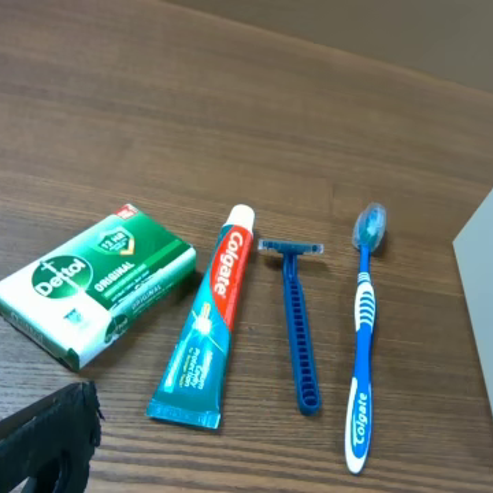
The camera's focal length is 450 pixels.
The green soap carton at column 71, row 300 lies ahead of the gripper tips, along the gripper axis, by 4.3 in.
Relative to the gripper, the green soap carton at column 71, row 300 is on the left.
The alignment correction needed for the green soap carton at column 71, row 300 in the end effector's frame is 4.6 in left and 1.8 in down.
